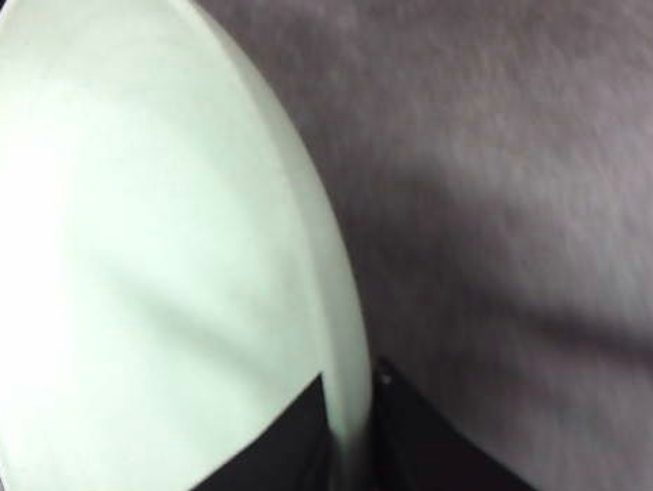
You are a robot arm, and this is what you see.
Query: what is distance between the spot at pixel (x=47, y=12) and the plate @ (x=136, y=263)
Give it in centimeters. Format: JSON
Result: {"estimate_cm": 7.3}
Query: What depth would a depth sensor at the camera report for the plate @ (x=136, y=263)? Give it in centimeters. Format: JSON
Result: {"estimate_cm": 19.8}
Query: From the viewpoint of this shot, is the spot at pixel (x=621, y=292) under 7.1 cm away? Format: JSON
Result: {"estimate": false}
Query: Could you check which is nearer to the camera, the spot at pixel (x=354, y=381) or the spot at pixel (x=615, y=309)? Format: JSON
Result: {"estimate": "spot at pixel (x=354, y=381)"}
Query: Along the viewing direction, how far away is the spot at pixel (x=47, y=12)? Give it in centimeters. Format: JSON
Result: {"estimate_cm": 17.3}
